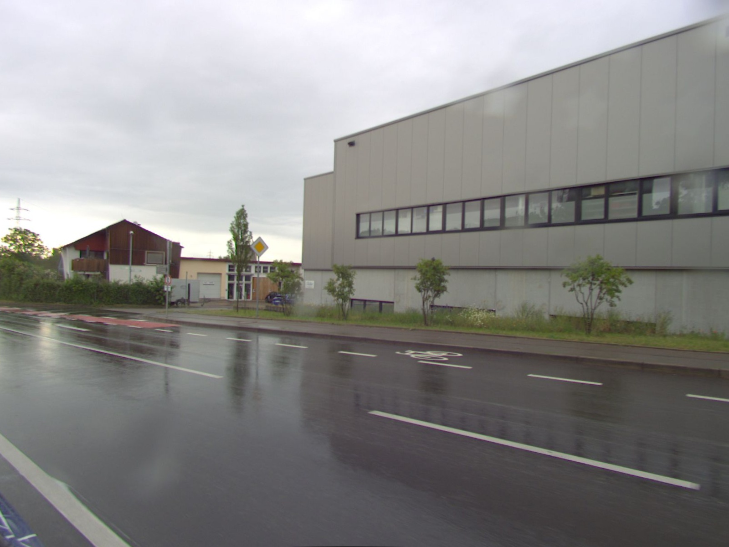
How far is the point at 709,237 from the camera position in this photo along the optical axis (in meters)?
14.1

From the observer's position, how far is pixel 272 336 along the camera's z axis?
42.7 ft

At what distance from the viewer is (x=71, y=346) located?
10175 millimetres

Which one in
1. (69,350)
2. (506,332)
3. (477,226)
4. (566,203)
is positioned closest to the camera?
(69,350)

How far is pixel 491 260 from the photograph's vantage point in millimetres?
19299

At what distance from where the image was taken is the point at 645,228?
49.9ft

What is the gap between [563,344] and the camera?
9720 mm

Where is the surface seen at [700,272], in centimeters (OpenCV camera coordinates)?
(1032, -3, 1431)

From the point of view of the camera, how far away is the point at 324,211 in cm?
3565

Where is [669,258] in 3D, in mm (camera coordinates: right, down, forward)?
(9685, -462, 14751)

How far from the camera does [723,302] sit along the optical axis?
13.9 meters

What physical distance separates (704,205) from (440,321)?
878 cm

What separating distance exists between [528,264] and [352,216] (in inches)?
425

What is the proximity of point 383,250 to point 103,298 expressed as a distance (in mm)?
26880

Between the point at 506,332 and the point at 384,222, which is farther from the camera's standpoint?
the point at 384,222

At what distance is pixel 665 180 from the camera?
593 inches

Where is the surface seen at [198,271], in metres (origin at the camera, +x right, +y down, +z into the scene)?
(-19.38, -0.20, 52.60)

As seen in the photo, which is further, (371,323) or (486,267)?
(486,267)

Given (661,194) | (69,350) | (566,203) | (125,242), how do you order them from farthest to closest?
1. (125,242)
2. (566,203)
3. (661,194)
4. (69,350)

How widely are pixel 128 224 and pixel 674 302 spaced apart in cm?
4827

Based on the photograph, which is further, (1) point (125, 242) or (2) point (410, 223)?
(1) point (125, 242)

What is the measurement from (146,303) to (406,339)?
3435 cm

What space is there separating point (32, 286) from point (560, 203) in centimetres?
4018
